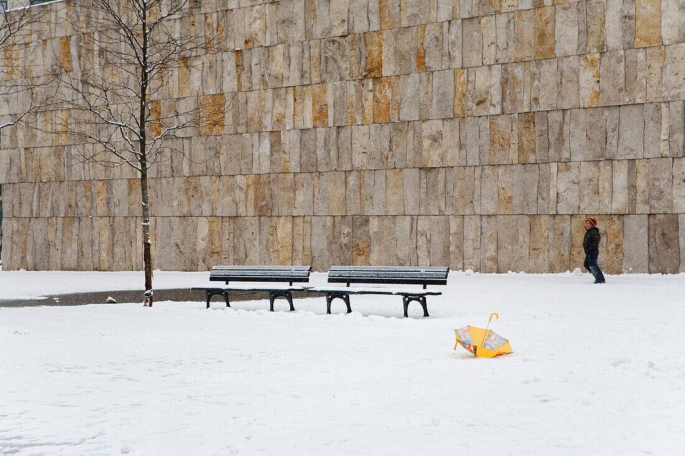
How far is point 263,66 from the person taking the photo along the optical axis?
2286cm

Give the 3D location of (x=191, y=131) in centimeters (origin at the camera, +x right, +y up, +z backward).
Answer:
(-522, 334, -2397)

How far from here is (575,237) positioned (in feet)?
61.6

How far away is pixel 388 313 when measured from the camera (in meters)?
12.6

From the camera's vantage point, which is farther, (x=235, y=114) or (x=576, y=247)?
(x=235, y=114)

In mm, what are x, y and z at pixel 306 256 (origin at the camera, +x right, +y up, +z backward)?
(-1168, -919, -22250)

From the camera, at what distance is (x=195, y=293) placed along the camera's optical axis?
57.7ft

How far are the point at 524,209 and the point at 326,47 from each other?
317 inches

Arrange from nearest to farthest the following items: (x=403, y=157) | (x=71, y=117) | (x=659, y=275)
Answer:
(x=659, y=275), (x=403, y=157), (x=71, y=117)

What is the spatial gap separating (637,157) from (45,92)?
21.4 metres

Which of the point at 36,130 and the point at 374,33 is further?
the point at 36,130

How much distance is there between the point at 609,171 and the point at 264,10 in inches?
475

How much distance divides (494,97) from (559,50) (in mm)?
2115

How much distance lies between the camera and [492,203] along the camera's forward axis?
19.8 m

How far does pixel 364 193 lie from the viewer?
842 inches

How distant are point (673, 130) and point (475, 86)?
5364mm

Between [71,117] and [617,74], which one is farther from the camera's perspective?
[71,117]

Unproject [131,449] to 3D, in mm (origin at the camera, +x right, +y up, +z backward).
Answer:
(-1557, -1633, -5109)

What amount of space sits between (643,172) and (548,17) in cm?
495

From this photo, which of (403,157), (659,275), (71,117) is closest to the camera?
(659,275)

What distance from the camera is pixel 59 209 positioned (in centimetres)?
2659

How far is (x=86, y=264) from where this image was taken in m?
26.0

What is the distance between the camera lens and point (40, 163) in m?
27.1
